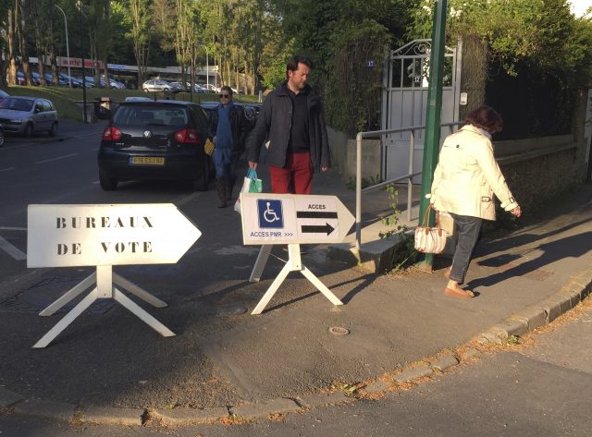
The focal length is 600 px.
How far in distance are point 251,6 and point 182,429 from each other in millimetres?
57480

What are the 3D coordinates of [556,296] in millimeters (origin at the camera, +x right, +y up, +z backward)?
(2577, -769, -5906)

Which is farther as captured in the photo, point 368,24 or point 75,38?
point 75,38

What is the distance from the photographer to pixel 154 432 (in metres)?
3.30

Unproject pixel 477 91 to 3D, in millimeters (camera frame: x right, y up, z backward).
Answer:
(3300, 2318, -10836)

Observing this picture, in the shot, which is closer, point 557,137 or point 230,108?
point 230,108

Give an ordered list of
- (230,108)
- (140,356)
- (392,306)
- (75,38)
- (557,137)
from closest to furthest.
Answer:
(140,356), (392,306), (230,108), (557,137), (75,38)

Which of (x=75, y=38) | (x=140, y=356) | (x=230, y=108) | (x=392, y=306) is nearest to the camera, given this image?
(x=140, y=356)

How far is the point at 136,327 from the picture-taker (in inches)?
181

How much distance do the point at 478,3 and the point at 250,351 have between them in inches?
368

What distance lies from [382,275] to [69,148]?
58.0 ft

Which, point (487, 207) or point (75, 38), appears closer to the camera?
point (487, 207)

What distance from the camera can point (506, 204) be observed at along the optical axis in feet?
17.4

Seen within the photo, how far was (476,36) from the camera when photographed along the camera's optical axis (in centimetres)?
1067

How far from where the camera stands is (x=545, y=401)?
3.85 meters

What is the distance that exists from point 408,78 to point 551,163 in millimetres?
4563

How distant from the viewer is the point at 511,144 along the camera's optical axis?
1171cm

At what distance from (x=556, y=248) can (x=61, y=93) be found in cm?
4256

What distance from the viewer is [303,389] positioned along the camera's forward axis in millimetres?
3811

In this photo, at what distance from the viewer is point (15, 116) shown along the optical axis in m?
23.2

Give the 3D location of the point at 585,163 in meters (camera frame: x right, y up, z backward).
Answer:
(9.07, 1.74, -18.67)

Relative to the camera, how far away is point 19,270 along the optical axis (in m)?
6.03

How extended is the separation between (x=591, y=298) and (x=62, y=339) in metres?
5.16
